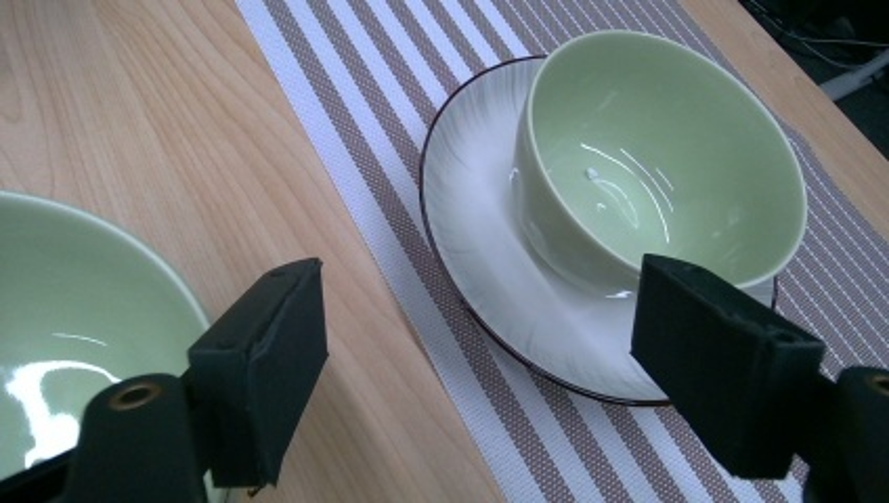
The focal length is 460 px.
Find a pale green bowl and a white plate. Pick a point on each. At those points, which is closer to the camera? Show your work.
Pale green bowl: at (659, 172), depth ≈ 23.7 cm
White plate: at (560, 327), depth ≈ 21.0 cm
Compare the depths: 21.0 < 23.7
Answer: white plate
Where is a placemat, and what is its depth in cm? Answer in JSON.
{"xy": [372, 59], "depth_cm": 25.7}
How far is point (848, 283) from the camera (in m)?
0.277
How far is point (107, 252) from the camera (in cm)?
11.3
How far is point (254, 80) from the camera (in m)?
0.234
